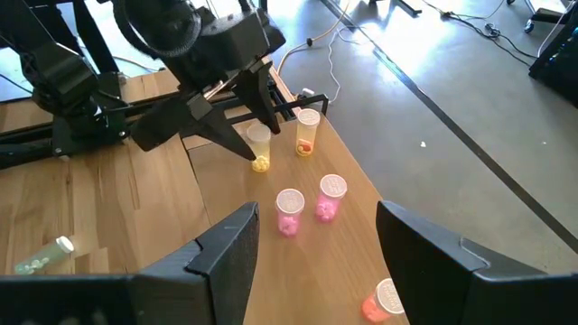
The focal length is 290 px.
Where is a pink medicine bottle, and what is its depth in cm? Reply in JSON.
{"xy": [331, 184], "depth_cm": 28.6}
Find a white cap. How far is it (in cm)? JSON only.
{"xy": [290, 201], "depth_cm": 27.3}
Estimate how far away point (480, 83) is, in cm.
207.3
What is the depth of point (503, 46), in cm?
238.1
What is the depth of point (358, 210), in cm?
33.9
